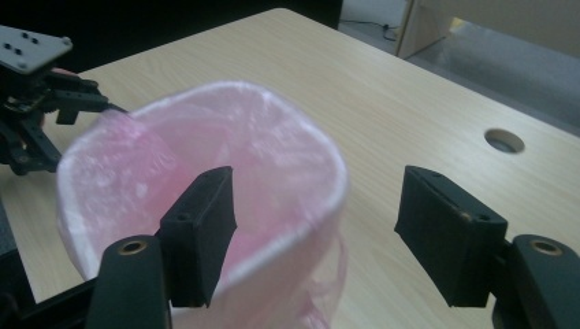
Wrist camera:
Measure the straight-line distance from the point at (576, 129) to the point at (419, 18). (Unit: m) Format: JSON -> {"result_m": 0.978}
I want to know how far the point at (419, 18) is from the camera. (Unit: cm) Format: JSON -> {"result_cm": 167.6}
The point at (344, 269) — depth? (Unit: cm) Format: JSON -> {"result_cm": 27.8}
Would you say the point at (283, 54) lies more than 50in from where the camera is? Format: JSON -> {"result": false}
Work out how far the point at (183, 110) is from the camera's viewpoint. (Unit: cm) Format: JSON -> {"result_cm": 19.0}
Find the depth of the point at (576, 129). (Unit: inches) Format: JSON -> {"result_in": 58.2}
